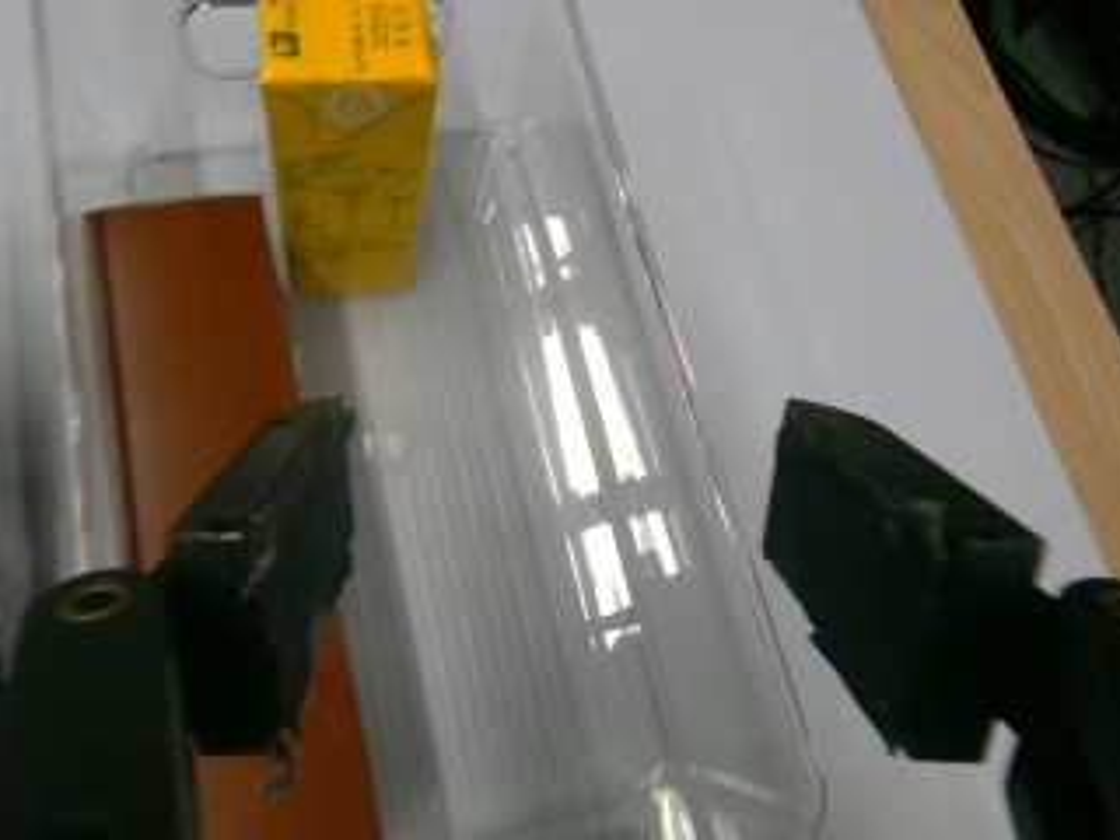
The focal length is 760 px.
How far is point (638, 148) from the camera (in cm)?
32.1
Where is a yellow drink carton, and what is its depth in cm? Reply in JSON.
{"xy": [348, 78], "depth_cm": 17.2}
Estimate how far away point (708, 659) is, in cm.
26.0
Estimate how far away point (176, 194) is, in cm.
27.7
